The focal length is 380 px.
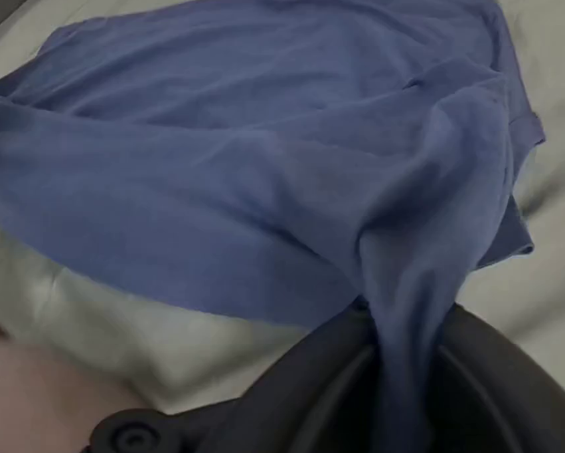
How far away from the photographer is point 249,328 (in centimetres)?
20.5

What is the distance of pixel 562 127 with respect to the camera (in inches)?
7.64

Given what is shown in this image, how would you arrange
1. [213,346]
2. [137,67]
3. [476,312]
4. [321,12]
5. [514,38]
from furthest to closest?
[137,67], [321,12], [514,38], [213,346], [476,312]

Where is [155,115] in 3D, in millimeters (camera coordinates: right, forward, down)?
(-104, 285, -80)

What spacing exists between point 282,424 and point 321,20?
313 millimetres

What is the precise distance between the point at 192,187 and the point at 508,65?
23.6 centimetres

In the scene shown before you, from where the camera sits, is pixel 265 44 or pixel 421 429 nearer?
pixel 421 429

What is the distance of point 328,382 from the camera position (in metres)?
0.077

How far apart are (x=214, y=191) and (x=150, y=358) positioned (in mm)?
107

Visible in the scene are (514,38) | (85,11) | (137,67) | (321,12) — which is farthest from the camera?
(85,11)

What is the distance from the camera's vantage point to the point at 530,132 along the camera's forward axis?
19.3 centimetres

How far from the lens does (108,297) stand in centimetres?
24.4

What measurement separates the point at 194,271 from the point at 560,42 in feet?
1.085

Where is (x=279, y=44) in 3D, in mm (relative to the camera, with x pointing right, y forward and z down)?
(-9, 293, -149)

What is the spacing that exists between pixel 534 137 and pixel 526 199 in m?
0.045

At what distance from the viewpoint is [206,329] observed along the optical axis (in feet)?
0.701

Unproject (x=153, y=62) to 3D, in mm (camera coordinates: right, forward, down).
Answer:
(-133, 333, -146)

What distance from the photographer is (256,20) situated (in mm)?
320

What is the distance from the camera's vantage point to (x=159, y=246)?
229 millimetres

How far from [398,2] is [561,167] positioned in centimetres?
20.6

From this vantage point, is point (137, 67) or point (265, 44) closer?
point (265, 44)

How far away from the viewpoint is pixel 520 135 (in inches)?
7.59

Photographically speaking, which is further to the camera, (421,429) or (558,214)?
(558,214)
